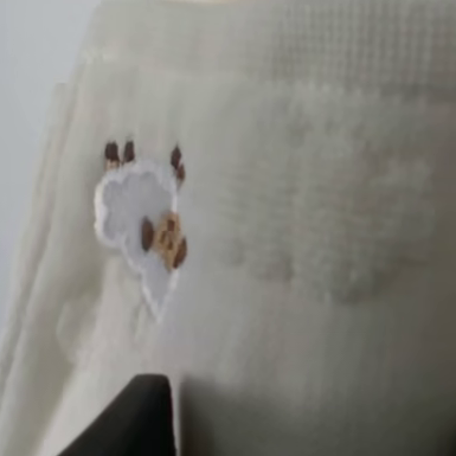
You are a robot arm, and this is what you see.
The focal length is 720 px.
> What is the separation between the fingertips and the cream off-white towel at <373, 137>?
47 mm
